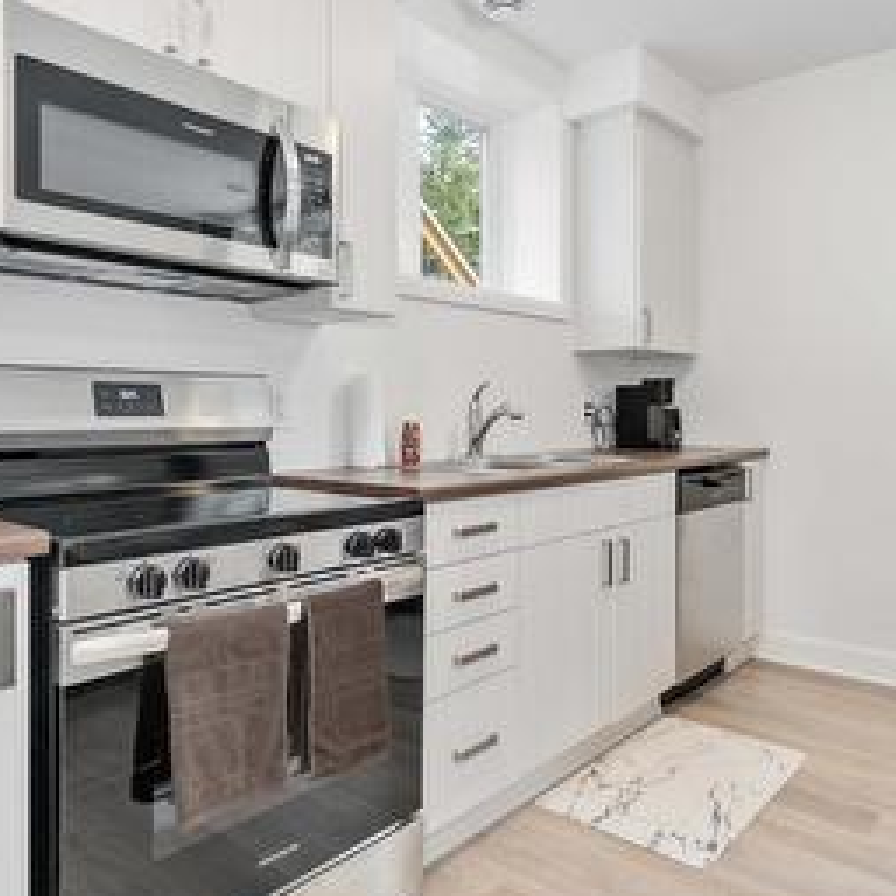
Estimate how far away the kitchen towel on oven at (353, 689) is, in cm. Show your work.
Endpoints: (348, 584), (347, 770)
Physical size ≈ 37.9 cm
Size in pixels = sqrt((348 - 347)^2 + (770 - 584)^2) = 186 px
Focal length ≈ 800 px
Depth = focal length * physical size / size in pixels = 800 * 37.9 / 186 = 163.0 cm
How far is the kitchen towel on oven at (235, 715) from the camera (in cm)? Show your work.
Endpoints: (221, 607), (232, 816)
Physical size ≈ 36.3 cm
Size in pixels = sqrt((232 - 221)^2 + (816 - 607)^2) = 209 px
Depth = focal length * physical size / size in pixels = 800 * 36.3 / 209 = 138.9 cm
